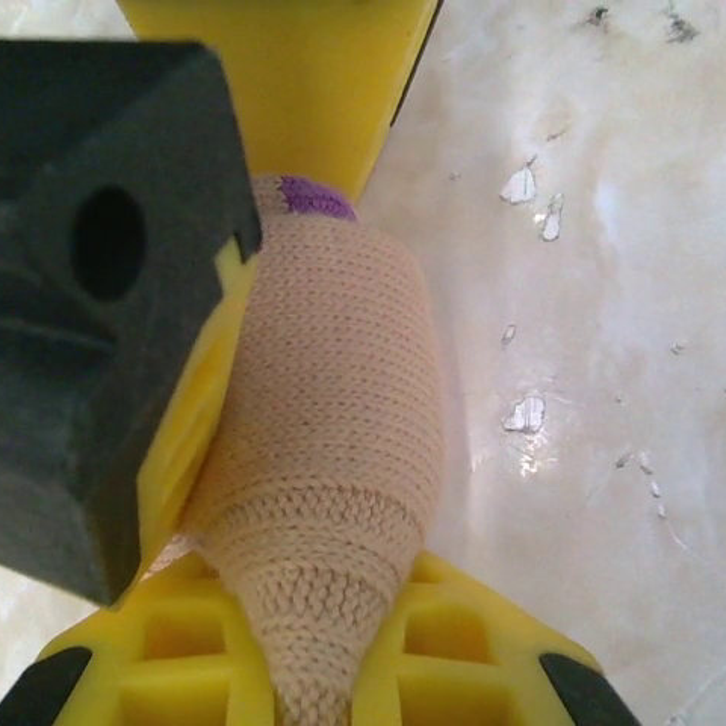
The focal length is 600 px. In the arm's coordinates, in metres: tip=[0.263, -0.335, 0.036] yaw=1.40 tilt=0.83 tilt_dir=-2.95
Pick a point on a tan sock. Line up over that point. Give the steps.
Tan sock: at (325, 439)
Spot straight below the gripper: (312, 585)
Error right in the image ≈ 0.011 m
Error up in the image ≈ 0.018 m
Image right, in the arm's axes = (cos(yaw), sin(yaw)) = (cos(1.40), sin(1.40)) = (0.170, 0.985)
Image up, in the arm's axes = (-sin(yaw), cos(yaw)) = (-0.985, 0.170)
Move = error right * image right + error up * image up = 0.011 * (0.170, 0.985) + 0.018 * (-0.985, 0.170) = (-0.016, 0.014) m
New position = tip + move = (0.263, -0.335) + (-0.016, 0.014) = (0.247, -0.321) m
Length of the move = sqrt((-0.016)^2 + 0.014^2) = 0.021 m
Lined up already (within 0.02 m)? 0.021 >= 0.02, so no
